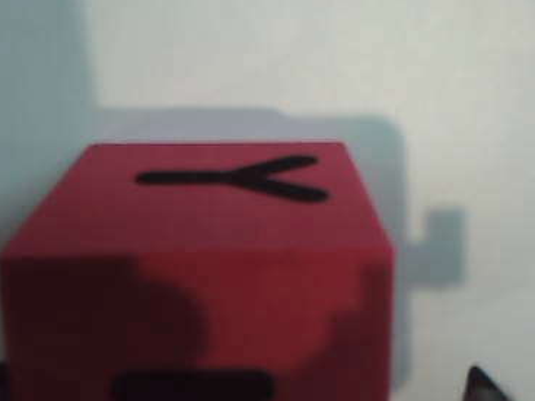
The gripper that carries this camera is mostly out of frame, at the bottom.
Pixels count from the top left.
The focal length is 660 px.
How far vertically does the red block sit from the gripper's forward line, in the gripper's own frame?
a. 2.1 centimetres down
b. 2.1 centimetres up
b. 2.1 centimetres up

